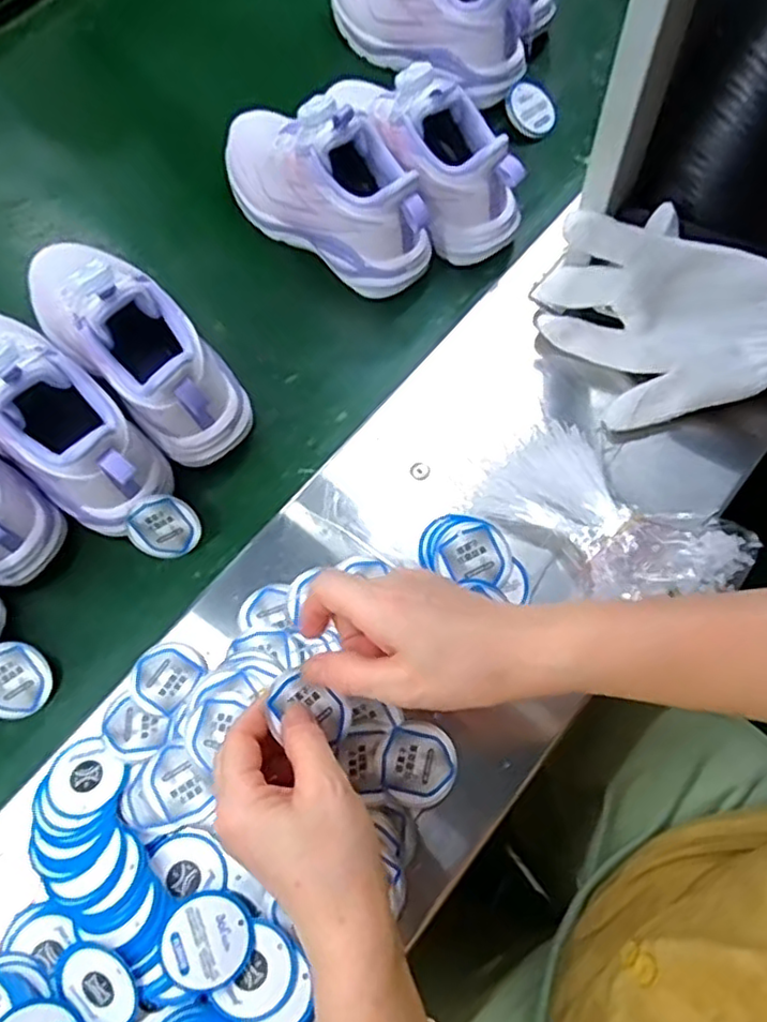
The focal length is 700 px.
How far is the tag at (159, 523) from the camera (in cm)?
48.2
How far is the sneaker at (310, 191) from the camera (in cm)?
54.1
